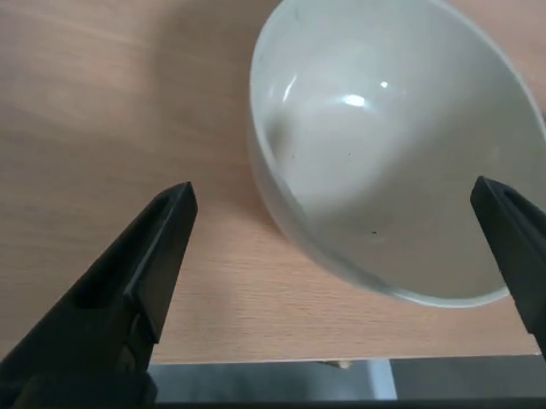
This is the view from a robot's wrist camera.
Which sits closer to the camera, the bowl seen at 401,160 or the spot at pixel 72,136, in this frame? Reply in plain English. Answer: Of the two, the bowl seen at 401,160 and the spot at pixel 72,136, the one nearest the camera is the spot at pixel 72,136.
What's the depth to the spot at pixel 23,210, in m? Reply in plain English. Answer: Relative to the camera, the spot at pixel 23,210 sits at a depth of 0.142m.
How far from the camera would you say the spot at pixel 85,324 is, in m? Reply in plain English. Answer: Seen from the camera, the spot at pixel 85,324 lies at a depth of 0.073m.
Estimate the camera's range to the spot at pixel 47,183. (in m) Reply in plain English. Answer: From where the picture was taken, the spot at pixel 47,183 is about 0.148m away.
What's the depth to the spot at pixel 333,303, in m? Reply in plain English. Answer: The distance from the camera to the spot at pixel 333,303 is 0.169m.
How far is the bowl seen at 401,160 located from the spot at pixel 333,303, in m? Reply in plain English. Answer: The spot at pixel 333,303 lies at a distance from the bowl seen at 401,160 of about 0.085m.
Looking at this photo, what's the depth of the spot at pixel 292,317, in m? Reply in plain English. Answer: The spot at pixel 292,317 sits 0.161m from the camera.
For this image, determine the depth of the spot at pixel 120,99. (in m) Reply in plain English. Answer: The range from the camera to the spot at pixel 120,99 is 0.169m.
